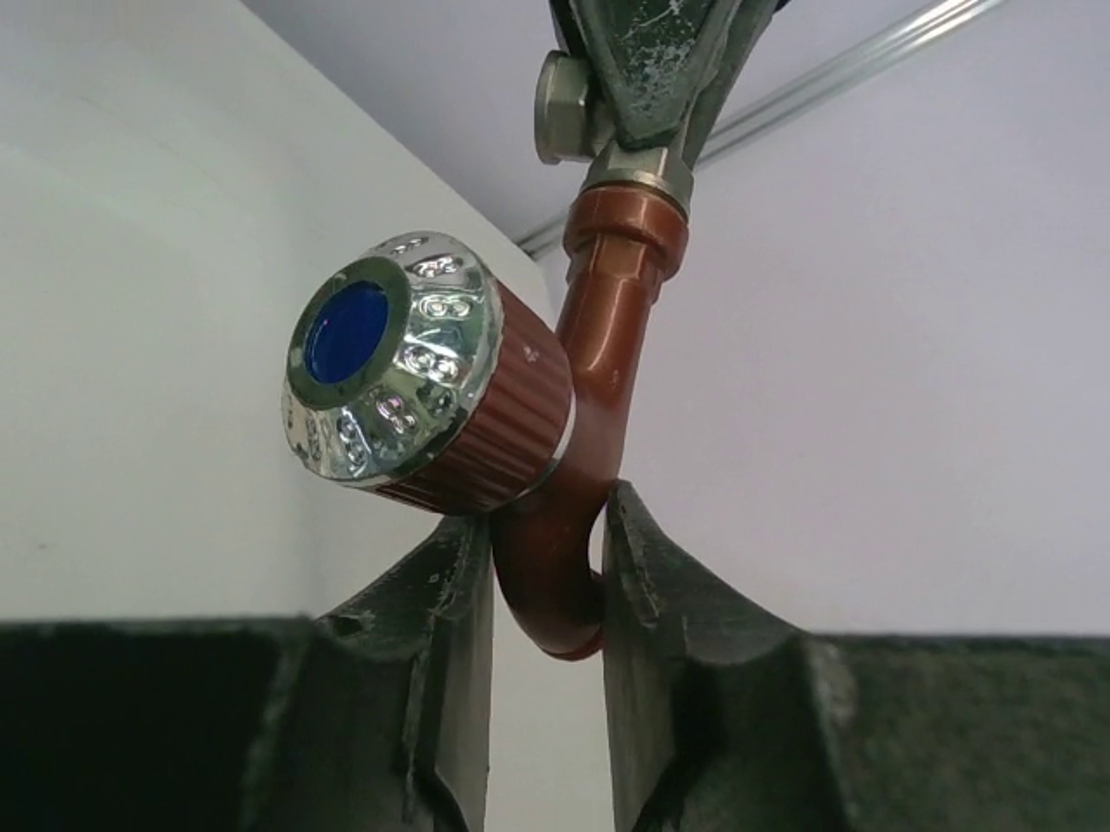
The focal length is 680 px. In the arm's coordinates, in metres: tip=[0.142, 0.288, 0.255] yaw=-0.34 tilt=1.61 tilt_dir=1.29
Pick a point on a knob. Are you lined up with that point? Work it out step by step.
Knob: pixel (429, 394)
Going straight down, the gripper lands at: (551, 491)
Error right in the image ~ -0.053 m
Error up in the image ~ -0.022 m, ignoring height (the point only appears above the landing spot because of the viewpoint)
Image right, in the arm's axes = (cos(yaw), sin(yaw)) = (cos(-0.34), sin(-0.34)) = (0.943, -0.333)
Image up, in the arm's axes = (-sin(yaw), cos(yaw)) = (0.333, 0.943)
Move = error right * image right + error up * image up = -0.053 * (0.943, -0.333) + (-0.022) * (0.333, 0.943) = (-0.057, -0.003) m
Goal = tip + move = (0.142, 0.288) + (-0.057, -0.003) = (0.085, 0.285) m
Distance to move = sqrt((-0.057)**2 + (-0.003)**2) = 0.057 m
Lined up (within 0.02 m)? 0.057 >= 0.02, so no
